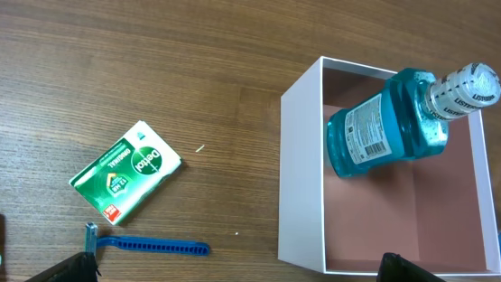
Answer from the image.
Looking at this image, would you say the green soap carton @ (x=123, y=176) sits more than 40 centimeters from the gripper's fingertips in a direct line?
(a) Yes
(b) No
b
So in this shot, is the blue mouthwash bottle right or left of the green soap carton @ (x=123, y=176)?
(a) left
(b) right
b
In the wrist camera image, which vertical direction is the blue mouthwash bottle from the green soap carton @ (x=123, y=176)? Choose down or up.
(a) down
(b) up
b
